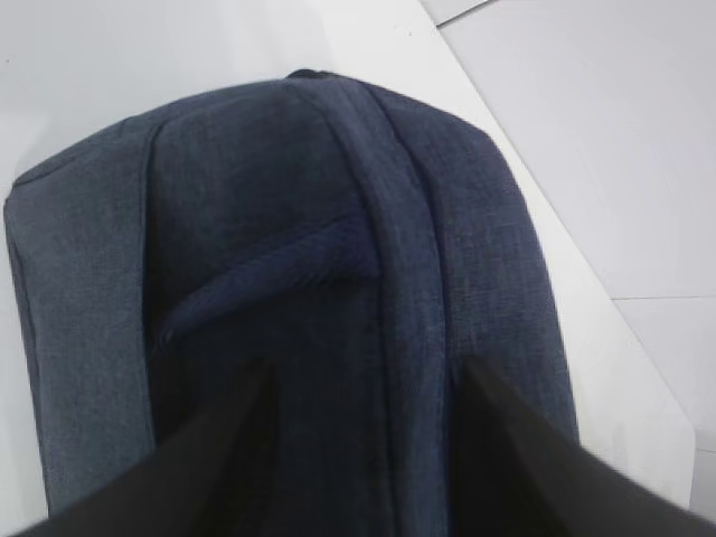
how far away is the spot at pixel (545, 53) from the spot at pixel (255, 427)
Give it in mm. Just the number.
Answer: 434
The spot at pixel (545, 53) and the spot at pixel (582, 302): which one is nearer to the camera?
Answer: spot at pixel (545, 53)
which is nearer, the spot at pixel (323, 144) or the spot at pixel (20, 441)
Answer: spot at pixel (323, 144)
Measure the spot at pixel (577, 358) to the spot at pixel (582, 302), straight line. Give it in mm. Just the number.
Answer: 62
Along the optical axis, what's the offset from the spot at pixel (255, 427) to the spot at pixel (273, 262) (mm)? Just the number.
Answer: 34
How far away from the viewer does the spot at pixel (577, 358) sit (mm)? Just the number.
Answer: 578
